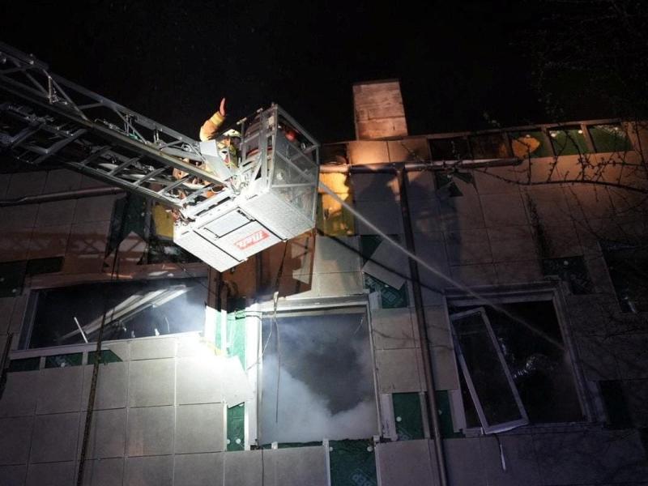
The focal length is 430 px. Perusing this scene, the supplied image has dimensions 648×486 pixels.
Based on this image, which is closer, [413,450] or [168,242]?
[413,450]

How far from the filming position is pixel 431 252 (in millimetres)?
8350

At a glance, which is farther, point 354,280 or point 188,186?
point 354,280

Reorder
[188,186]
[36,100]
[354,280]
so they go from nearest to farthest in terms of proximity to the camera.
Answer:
[36,100]
[188,186]
[354,280]

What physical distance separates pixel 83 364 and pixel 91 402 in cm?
73

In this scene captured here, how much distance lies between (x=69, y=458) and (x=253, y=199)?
545 centimetres

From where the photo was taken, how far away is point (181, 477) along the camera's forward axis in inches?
267

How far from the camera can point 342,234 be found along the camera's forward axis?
854cm

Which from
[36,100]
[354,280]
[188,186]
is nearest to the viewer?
[36,100]

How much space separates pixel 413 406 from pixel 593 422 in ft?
9.12

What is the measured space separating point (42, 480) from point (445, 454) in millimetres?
6529

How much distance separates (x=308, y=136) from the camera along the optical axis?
6.72 meters

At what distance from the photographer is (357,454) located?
6936 millimetres

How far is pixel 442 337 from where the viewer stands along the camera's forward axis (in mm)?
7715

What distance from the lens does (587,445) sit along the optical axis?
6.94 m

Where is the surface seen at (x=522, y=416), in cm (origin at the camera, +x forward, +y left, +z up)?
(726, -322, -284)

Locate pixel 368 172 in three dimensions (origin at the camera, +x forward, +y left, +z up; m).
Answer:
(9.04, -0.92, 1.47)

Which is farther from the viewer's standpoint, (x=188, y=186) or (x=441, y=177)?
(x=441, y=177)

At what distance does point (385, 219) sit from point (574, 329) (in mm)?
3800

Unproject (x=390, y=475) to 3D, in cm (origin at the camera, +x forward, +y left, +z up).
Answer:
(676, -101, -360)

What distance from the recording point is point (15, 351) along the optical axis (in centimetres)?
770

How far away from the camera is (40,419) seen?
7.21 metres

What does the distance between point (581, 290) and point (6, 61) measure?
30.6 feet
